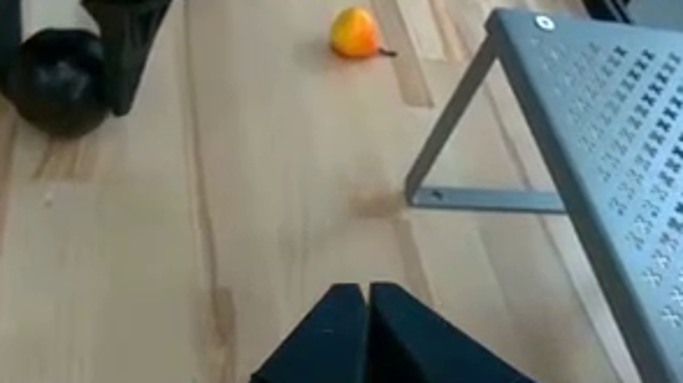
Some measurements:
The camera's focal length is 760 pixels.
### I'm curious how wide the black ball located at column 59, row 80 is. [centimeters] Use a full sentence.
For the black ball located at column 59, row 80, the width is 4.9 cm.

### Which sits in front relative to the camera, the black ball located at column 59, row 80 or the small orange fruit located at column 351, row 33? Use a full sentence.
Weighing the black ball located at column 59, row 80 against the small orange fruit located at column 351, row 33 for camera distance, the nearer is the black ball.

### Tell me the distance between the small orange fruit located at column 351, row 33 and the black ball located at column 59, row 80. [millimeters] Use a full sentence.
The vector from the small orange fruit located at column 351, row 33 to the black ball located at column 59, row 80 has a length of 205 mm.

